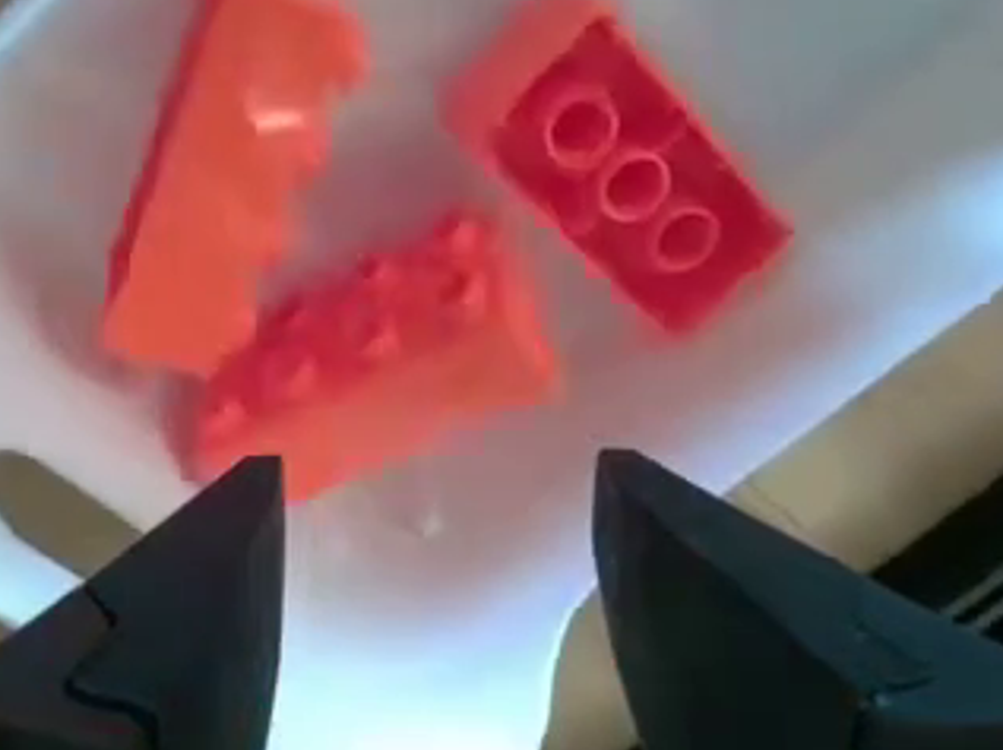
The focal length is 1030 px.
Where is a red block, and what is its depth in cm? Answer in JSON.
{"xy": [567, 109], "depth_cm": 17.2}
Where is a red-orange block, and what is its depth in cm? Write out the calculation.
Location: (400, 349)
Edge pixels: (189, 437), (530, 292)
Size in pixels = √((530 − 189)² + (437 − 292)²) = 371 px
Real size ≈ 6.5 cm
Depth = focal length × real size / size in pixels = 1030 × 6.5 / 371 = 18.0 cm
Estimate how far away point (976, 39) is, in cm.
19.9
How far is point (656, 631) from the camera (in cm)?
8.7
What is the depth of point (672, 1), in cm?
18.9
